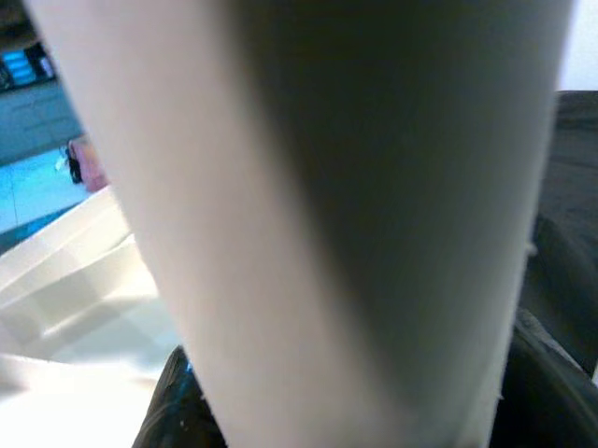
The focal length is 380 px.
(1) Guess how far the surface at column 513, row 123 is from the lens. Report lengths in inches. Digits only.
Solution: 1.7
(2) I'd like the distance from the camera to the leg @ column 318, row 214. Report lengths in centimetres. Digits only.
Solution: 4.4
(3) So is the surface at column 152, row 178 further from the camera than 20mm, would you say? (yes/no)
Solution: yes
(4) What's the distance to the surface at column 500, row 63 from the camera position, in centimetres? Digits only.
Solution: 4.0
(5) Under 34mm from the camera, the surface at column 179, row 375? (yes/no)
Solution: no
